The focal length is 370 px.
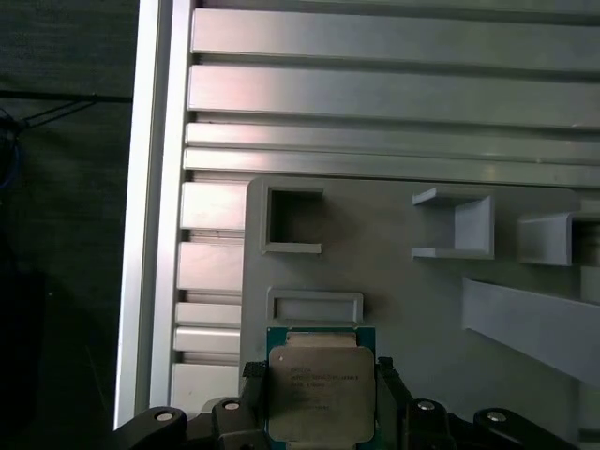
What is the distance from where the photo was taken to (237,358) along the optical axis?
9.60 inches

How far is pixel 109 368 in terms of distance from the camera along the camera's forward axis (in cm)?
107.9

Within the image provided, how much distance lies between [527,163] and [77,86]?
128.2cm

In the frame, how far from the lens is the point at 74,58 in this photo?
1141 mm

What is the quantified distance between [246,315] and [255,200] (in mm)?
74

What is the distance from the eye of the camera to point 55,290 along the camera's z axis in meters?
1.094

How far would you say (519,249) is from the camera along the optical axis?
0.781ft

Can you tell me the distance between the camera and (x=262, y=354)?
0.235 m

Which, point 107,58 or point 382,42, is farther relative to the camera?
point 107,58

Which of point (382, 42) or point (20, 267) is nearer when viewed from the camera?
point (382, 42)

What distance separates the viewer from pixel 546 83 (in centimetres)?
25.0

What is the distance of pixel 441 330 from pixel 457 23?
207mm

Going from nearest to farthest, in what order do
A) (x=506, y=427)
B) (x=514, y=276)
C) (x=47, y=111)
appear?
(x=506, y=427)
(x=514, y=276)
(x=47, y=111)

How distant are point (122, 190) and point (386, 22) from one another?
1.049 meters

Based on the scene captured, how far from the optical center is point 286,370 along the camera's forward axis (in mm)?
147

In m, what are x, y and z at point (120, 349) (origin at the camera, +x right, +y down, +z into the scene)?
(-0.117, 0.079, 0.244)

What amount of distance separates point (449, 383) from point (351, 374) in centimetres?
12.2

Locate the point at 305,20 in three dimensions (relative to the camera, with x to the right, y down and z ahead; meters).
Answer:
(0.005, -0.143, 0.253)

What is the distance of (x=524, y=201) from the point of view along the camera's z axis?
0.241 meters

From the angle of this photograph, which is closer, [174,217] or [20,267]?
[174,217]

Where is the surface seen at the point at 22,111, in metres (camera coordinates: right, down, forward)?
(-0.790, -0.337, 1.052)

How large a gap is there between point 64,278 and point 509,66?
1.220 meters

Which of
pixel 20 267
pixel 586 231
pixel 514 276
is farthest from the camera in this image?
pixel 20 267
